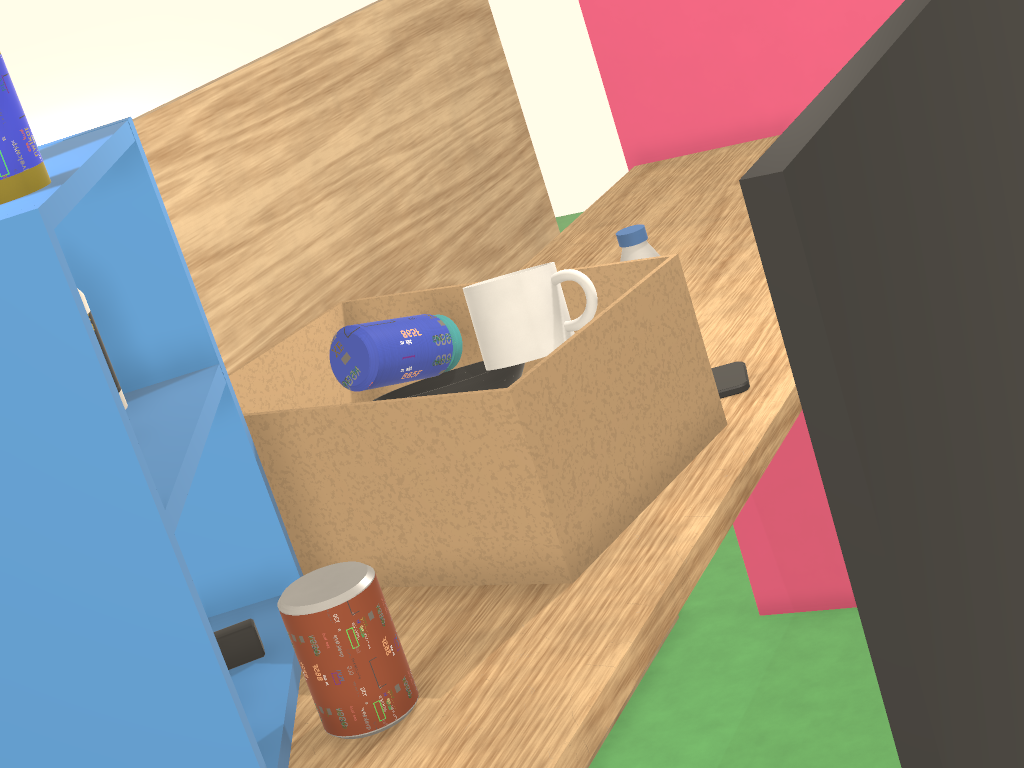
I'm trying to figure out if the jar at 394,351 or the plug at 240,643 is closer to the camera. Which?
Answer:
The plug.
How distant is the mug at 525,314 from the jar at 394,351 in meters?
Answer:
0.15 m.
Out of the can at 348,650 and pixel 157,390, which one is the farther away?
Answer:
Pixel 157,390.
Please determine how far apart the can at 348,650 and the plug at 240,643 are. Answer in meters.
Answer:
0.19 m.
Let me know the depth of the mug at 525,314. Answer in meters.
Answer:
1.60 m.
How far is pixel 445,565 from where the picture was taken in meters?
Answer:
1.52 m.
